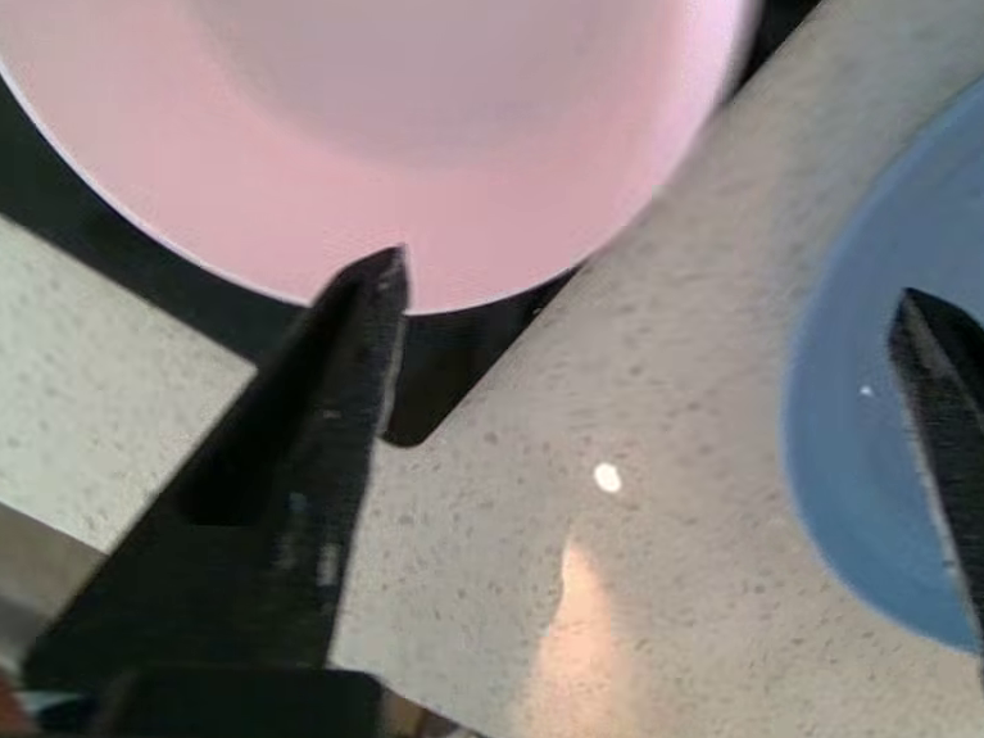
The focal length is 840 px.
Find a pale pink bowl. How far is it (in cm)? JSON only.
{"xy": [349, 57], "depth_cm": 17.7}
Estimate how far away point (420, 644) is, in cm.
27.9
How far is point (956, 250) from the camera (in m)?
0.202
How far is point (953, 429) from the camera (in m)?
0.099
